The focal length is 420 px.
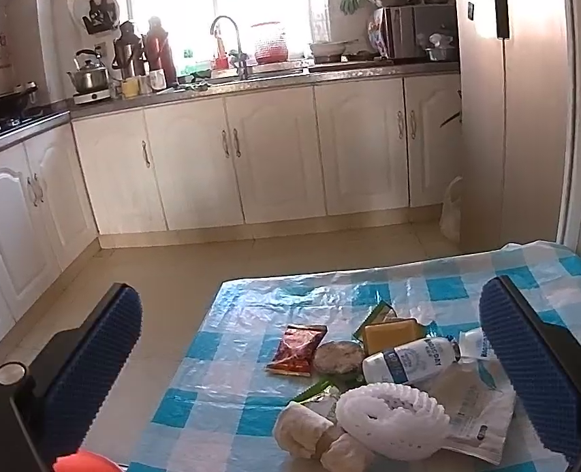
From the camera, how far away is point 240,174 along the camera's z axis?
1962 mm

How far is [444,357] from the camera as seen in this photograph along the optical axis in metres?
0.39

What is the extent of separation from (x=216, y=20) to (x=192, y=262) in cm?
135.3

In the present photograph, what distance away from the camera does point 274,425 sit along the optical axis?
40.0cm

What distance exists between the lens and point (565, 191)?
1.850ft

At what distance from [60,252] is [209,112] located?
3.229 feet

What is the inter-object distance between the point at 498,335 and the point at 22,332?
1820 millimetres

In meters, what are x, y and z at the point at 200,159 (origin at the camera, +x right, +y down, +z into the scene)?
(-0.431, -0.359, 1.936)

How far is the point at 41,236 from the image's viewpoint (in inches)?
64.49

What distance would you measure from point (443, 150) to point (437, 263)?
4.583ft

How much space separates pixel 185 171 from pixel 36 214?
75.6 cm

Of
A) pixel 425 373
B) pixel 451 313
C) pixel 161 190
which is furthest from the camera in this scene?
pixel 161 190

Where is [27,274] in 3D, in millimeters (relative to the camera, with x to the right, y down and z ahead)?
(-1111, 209, 1519)

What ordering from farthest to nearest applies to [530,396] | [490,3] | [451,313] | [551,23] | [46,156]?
[46,156] > [490,3] > [551,23] > [451,313] > [530,396]

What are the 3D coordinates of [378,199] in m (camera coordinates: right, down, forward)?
(0.426, -0.174, 1.990)

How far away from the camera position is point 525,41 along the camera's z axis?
83.7 centimetres

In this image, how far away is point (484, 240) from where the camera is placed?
136.7 cm

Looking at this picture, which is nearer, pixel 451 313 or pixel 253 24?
pixel 451 313

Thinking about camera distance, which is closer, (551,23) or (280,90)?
(551,23)

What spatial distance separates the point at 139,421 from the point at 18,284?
2.662 feet

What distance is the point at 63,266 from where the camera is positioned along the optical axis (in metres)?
1.80

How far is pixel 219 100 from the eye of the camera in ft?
5.95

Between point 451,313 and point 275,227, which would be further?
point 275,227
